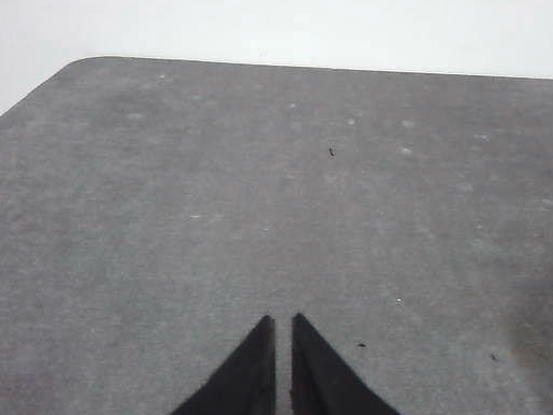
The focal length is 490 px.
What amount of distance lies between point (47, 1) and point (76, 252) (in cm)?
48.3

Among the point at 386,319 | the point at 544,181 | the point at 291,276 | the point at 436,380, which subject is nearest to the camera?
the point at 436,380

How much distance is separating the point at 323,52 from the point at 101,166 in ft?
1.29

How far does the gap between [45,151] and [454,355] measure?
0.39m

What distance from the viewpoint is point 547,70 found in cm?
71.5

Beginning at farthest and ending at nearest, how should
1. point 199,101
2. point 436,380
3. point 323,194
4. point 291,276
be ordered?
1. point 199,101
2. point 323,194
3. point 291,276
4. point 436,380

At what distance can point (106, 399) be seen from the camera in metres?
0.24

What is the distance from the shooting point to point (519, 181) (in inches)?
17.53

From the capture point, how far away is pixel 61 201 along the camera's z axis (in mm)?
383

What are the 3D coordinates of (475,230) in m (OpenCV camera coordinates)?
(0.153, 0.018, 0.375)

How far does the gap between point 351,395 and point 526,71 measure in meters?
0.76

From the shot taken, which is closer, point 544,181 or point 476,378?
point 476,378

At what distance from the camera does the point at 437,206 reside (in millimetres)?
402

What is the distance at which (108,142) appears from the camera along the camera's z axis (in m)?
0.47

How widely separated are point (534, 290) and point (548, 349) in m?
0.05

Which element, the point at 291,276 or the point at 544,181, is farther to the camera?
the point at 544,181

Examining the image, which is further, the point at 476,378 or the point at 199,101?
the point at 199,101

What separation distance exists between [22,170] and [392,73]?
504mm

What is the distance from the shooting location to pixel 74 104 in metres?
0.55

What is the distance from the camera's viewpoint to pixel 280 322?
0.28m

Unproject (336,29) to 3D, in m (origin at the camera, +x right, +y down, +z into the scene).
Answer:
(0.084, -0.248, 0.683)

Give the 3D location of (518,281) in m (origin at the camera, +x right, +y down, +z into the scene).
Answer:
(0.162, 0.049, 0.326)

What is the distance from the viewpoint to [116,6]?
0.67 meters
